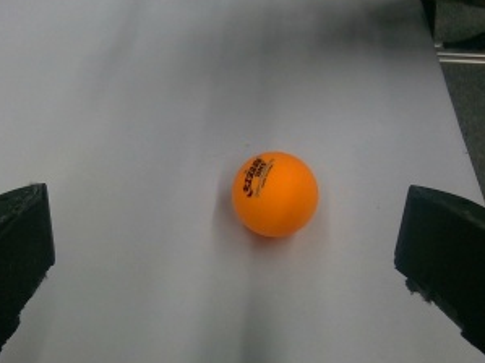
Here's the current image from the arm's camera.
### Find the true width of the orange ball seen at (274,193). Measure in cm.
3.8 centimetres

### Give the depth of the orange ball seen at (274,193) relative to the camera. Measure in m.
0.153 metres

